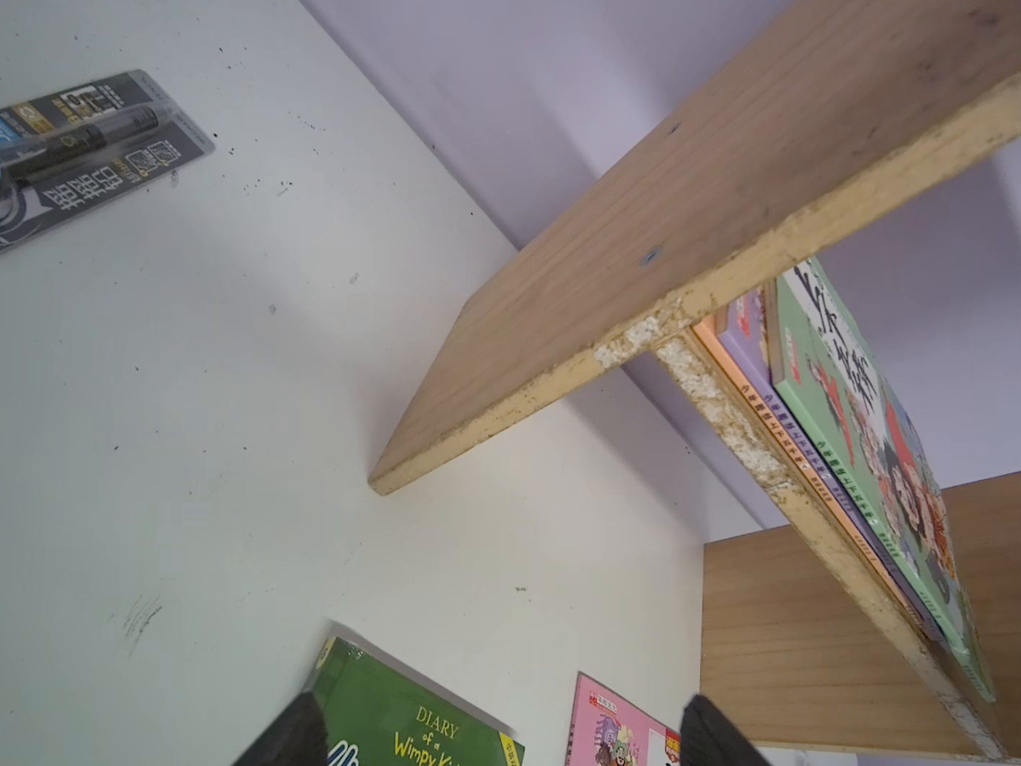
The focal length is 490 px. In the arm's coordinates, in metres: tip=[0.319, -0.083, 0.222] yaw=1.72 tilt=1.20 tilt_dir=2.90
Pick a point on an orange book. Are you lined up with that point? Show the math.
Orange book: at (709, 340)
Spot straight below the gripper: (191, 743)
Offset right in the image ≈ 0.070 m
Offset up in the image ≈ 0.113 m
Image right, in the arm's axes = (cos(yaw), sin(yaw)) = (cos(1.72), sin(1.72)) = (-0.149, 0.989)
Image up, in the arm's axes = (-sin(yaw), cos(yaw)) = (-0.989, -0.149)
Move = offset right * image right + offset up * image up = 0.070 * (-0.149, 0.989) + 0.113 * (-0.989, -0.149) = (-0.122, 0.052) m
Goal = tip + move = (0.319, -0.083) + (-0.122, 0.052) = (0.197, -0.031) m
Distance to move = sqrt((-0.122)^2 + 0.052^2) = 0.133 m
Lined up (within 0.02 m)? 0.133 >= 0.02, so no
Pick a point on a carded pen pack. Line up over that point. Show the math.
Carded pen pack: at (0, 170)
Spot straight below the gripper: (191, 743)
Offset right in the image ≈ -0.155 m
Offset up in the image ≈ 0.219 m
Image right, in the arm's axes = (cos(yaw), sin(yaw)) = (cos(1.72), sin(1.72)) = (-0.149, 0.989)
Image up, in the arm's axes = (-sin(yaw), cos(yaw)) = (-0.989, -0.149)
Move = offset right * image right + offset up * image up = -0.155 * (-0.149, 0.989) + 0.219 * (-0.989, -0.149) = (-0.193, -0.186) m
Goal = tip + move = (0.319, -0.083) + (-0.193, -0.186) = (0.126, -0.269) m
Distance to move = sqrt((-0.193)^2 + (-0.186)^2) = 0.268 m
Lined up to begin with (within 0.02 m)? 0.268 >= 0.02, so no
